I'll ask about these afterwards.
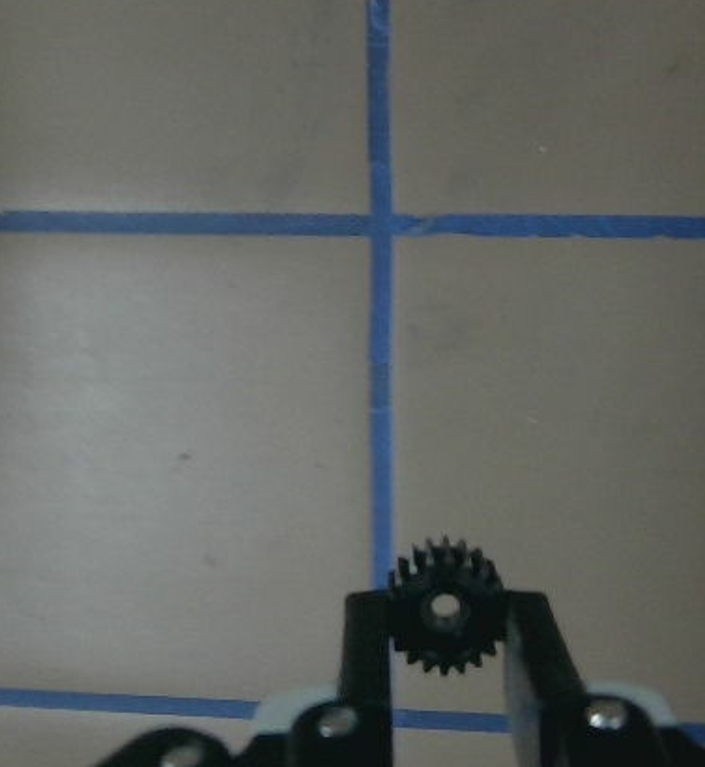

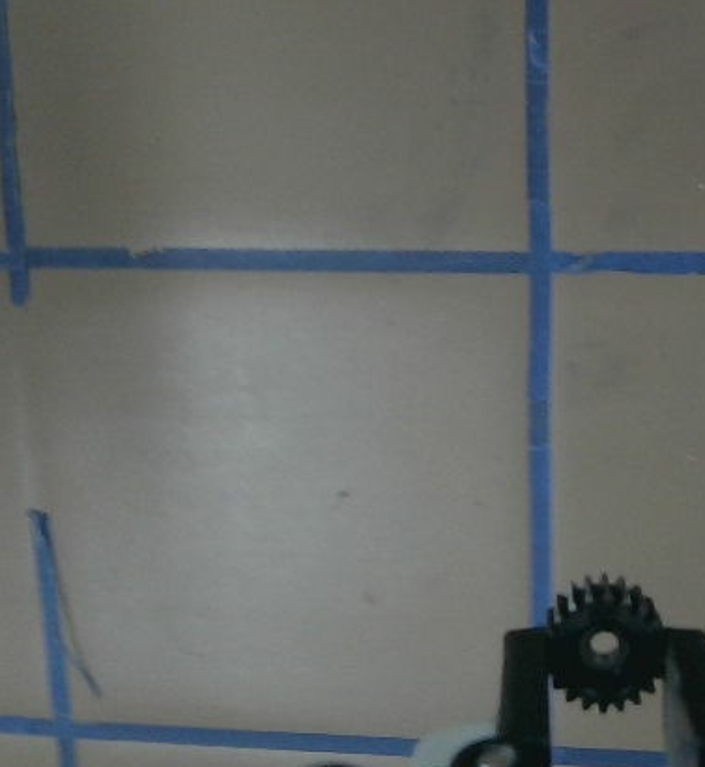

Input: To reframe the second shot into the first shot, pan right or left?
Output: right
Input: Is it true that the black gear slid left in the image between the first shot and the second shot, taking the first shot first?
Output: no
